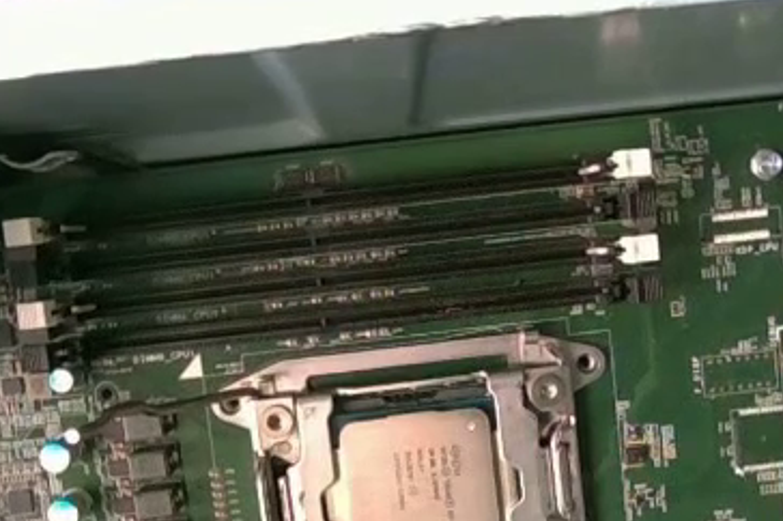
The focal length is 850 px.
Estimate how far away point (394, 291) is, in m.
0.220
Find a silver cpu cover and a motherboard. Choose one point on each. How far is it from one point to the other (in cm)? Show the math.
Silver cpu cover: at (405, 474), depth ~ 21.7 cm
Motherboard: at (179, 420), depth ~ 22.3 cm
Difference in the image plane ~ 6.1 cm
Depth difference = 22.3 - 21.7 = 0.6 cm
Total distance = sqrt(difference in the image plane**2 + depth difference**2) = sqrt(6.1**2 + 0.6**2) = 6.1 cm
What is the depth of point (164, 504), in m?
0.218
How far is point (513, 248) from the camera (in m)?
0.219
